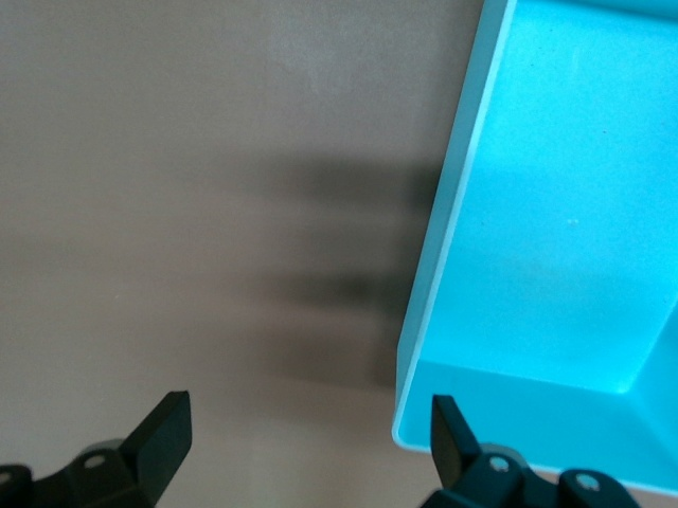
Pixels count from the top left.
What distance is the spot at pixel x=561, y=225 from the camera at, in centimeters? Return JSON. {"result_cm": 33}
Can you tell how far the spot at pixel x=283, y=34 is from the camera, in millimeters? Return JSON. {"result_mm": 294}
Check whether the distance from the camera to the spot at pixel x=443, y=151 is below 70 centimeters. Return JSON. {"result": true}
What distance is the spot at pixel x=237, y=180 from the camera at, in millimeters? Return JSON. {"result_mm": 332}
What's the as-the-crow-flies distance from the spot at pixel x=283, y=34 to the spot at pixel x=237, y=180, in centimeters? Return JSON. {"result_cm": 11}
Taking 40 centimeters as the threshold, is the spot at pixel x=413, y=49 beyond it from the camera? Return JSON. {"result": false}
